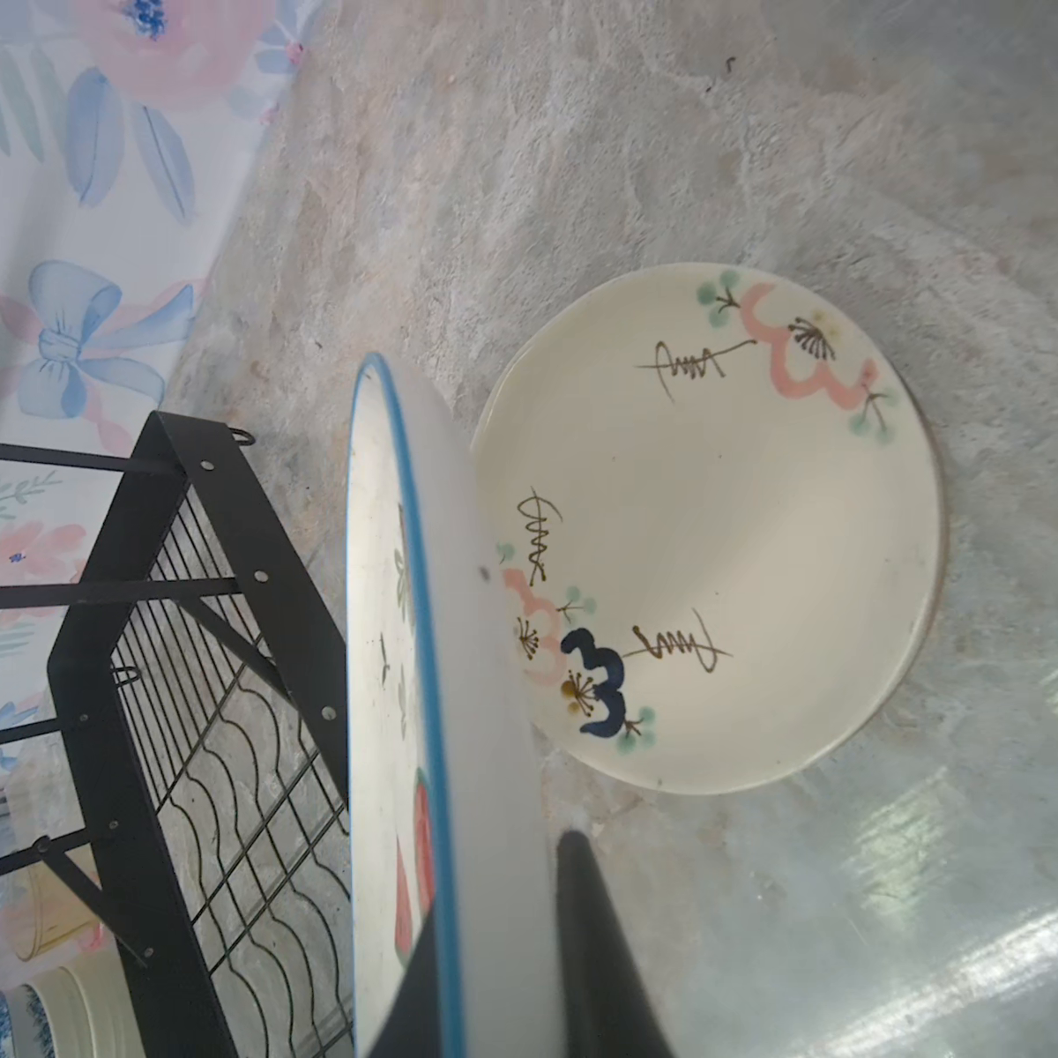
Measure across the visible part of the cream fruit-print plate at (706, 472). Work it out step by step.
Actual size ~ 19.0 cm
Edge pixels: (673, 265), (755, 784)
Size in pixels = sqrt((755 - 673)**2 + (784 - 265)**2) = 525 px
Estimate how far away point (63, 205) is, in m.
0.45
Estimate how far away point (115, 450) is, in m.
0.60
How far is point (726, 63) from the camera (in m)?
0.26
